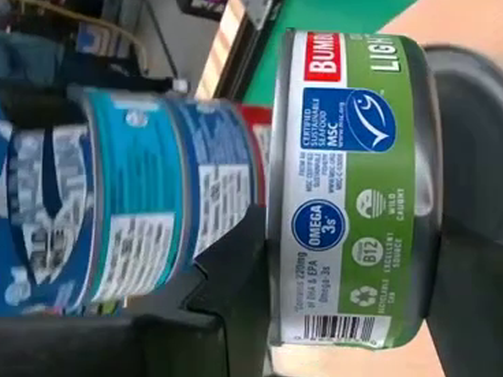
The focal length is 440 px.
Is the green-labelled tin at 356,152's width bigger than 2 centimeters?
yes
Along its longest axis, how long is the green-labelled tin at 356,152?
7.0 centimeters
Say the depth of the green-labelled tin at 356,152.
8.5 centimeters
